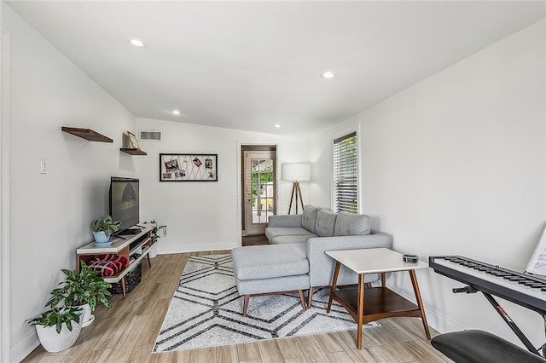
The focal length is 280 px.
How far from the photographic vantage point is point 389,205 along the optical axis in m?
3.07

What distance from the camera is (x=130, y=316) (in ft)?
8.69

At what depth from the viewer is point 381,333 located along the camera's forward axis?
2.32 metres

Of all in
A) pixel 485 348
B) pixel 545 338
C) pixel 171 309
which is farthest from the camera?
pixel 171 309

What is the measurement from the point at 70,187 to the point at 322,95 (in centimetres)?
275

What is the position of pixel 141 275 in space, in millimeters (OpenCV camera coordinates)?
(-1772, 1267, 3713)

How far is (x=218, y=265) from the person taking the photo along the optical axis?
4.28 metres

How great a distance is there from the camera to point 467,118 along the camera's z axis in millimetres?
2113

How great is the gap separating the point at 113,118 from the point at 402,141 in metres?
3.69

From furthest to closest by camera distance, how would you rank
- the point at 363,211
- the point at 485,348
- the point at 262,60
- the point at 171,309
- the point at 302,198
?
the point at 302,198, the point at 363,211, the point at 171,309, the point at 262,60, the point at 485,348

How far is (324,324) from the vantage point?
2477 millimetres

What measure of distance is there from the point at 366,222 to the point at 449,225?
917 millimetres

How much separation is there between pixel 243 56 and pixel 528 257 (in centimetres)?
242

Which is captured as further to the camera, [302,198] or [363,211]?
[302,198]

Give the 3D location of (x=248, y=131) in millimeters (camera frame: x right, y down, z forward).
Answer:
(-477, -979, 5418)

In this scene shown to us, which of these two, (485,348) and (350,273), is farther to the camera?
(350,273)

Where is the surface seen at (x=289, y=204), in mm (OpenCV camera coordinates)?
(346, 488, 5750)

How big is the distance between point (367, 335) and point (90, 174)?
3254 mm

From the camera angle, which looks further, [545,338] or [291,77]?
[291,77]

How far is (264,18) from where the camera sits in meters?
1.73

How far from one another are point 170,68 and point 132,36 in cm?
59

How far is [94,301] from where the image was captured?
7.20 feet

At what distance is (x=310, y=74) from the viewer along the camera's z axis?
255 cm
